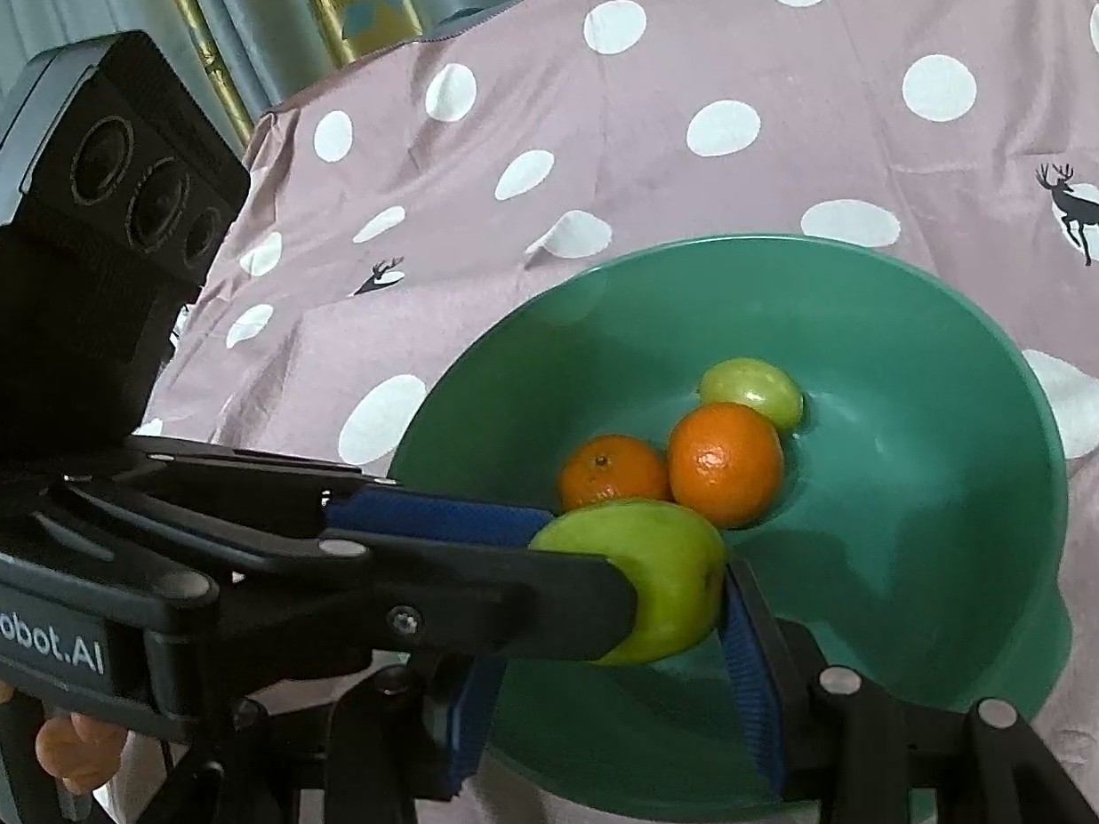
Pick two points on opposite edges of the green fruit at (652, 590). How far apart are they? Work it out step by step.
True size ≈ 3.4 cm
Edge pixels: (603, 503), (686, 649)
Size in the image = √((686 - 603)² + (649 - 503)²) = 168 px
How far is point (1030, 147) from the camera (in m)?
0.286
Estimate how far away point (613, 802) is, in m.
0.091
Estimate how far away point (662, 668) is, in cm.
17.7
